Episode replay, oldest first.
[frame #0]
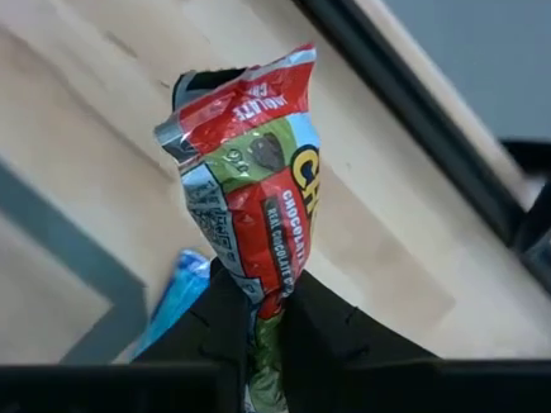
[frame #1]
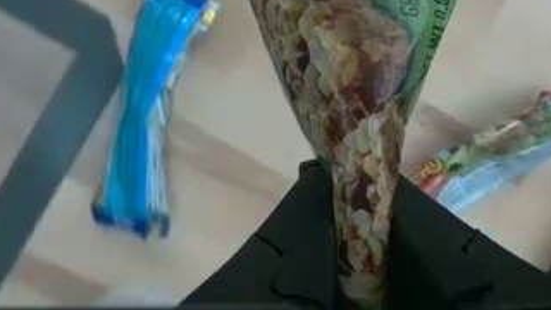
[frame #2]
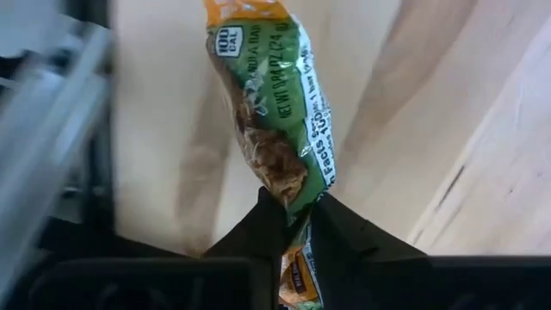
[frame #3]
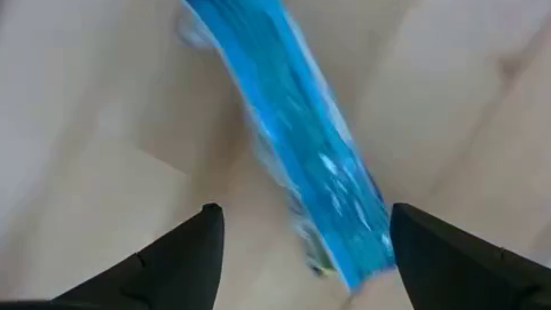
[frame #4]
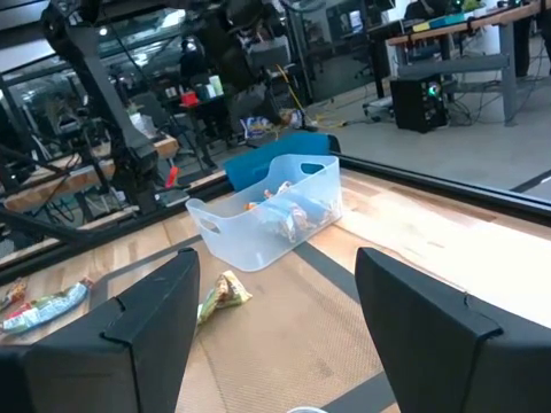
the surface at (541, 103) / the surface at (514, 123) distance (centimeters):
51.5
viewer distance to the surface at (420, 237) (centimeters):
43.8
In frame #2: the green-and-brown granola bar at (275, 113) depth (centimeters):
8.0
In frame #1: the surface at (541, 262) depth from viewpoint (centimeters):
34.0
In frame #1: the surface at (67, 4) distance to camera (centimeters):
28.3
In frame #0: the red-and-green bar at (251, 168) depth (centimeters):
7.8
